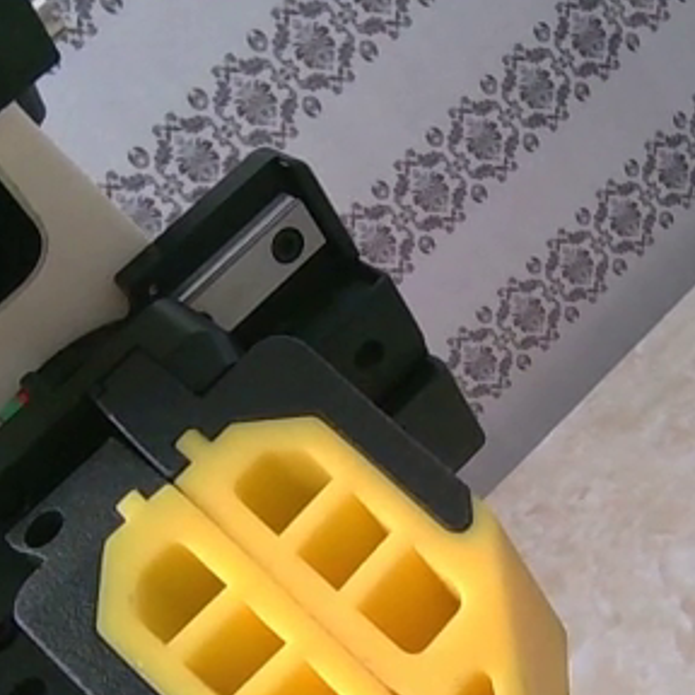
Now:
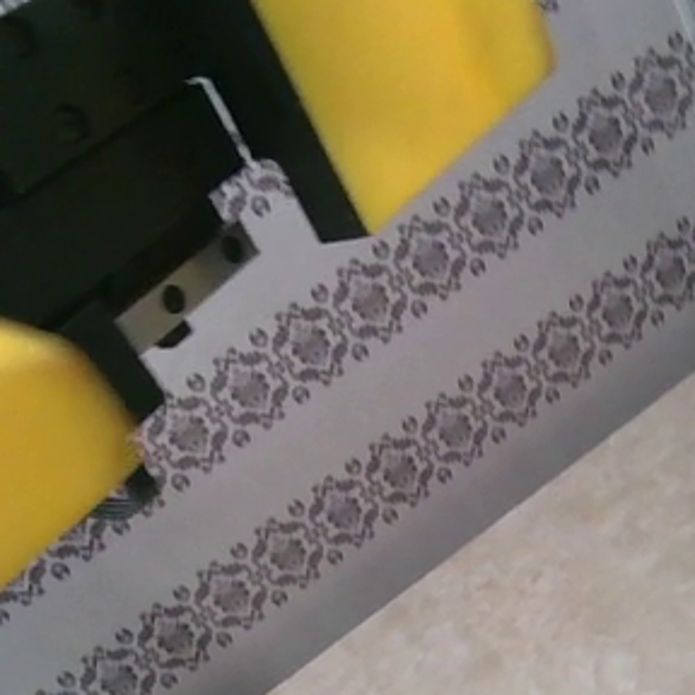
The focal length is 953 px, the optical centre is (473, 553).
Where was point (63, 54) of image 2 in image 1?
moved
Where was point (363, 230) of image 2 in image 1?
moved
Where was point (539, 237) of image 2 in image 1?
[536, 154]
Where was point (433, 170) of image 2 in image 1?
moved
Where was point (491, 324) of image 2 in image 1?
[500, 250]
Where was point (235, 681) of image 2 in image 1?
hidden
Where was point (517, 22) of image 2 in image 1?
out of view
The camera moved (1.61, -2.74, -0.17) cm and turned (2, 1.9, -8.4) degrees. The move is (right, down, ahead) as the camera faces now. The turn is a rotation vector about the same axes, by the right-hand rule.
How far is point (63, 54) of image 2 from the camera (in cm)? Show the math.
Same point in image 1: it moved, so can't triangulate
Estimated depth: about 16.5 cm
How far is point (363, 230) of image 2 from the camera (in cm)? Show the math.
Same point in image 1: it moved, so can't triangulate
Estimated depth: about 20.0 cm
